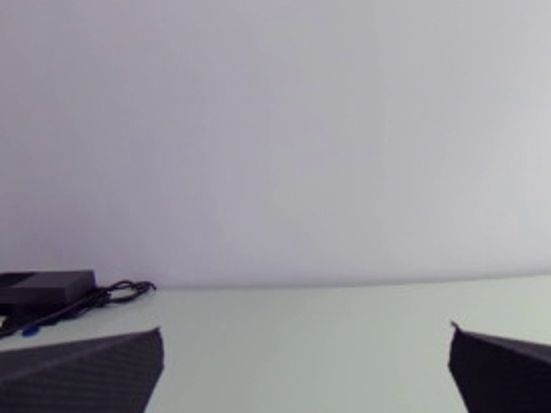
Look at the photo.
Need depth of the point at <144, 47> from the camera. I need it in cm. Answer: Estimated at 78.5 cm.
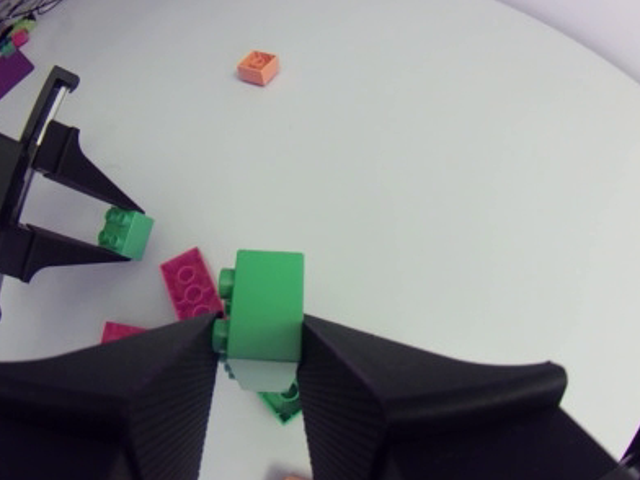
Need depth of the point at <315, 84> from the camera. I need it in cm. Answer: Estimated at 35.5 cm.
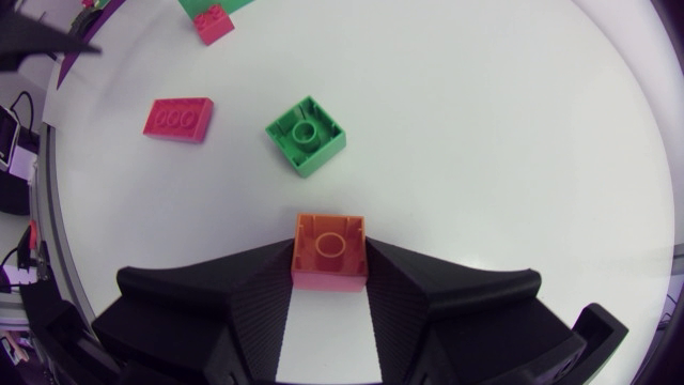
Need depth of the point at <170, 262> from the camera. I need it in cm. Answer: Estimated at 13.9 cm.
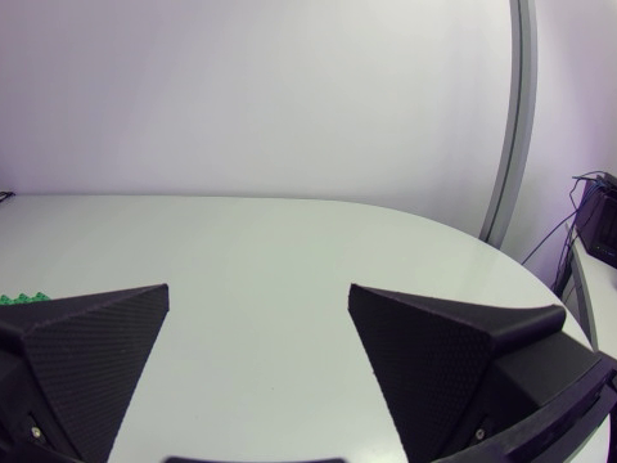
Need depth of the point at <117, 89> from the camera. I need it in cm. Answer: Estimated at 58.6 cm.
